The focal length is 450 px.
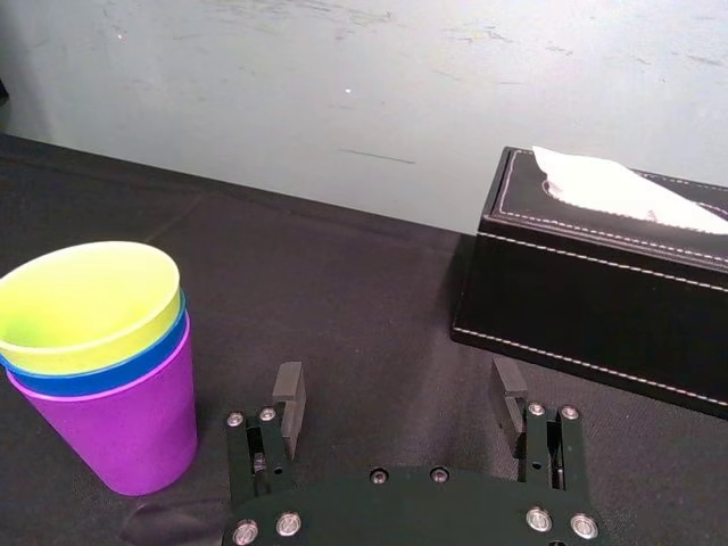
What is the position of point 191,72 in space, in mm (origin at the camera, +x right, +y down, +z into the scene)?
(-283, -334, 713)

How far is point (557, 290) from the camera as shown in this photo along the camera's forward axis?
25.6 cm

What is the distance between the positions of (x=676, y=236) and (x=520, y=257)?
0.280 ft

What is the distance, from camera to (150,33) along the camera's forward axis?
2.296 feet

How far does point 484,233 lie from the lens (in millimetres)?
252

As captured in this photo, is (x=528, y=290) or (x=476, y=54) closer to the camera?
(x=528, y=290)

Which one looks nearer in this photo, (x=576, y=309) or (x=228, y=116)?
(x=576, y=309)

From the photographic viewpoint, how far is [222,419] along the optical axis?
0.793 ft

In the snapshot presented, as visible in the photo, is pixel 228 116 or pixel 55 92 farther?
pixel 55 92

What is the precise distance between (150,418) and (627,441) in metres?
0.243

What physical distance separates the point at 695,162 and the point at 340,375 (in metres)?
0.548

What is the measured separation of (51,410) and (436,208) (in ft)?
2.000

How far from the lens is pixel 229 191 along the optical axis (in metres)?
0.453

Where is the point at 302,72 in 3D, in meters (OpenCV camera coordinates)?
(-0.097, -0.305, 0.653)

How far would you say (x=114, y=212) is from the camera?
409 millimetres

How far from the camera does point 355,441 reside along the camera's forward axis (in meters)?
0.237

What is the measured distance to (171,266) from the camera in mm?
176
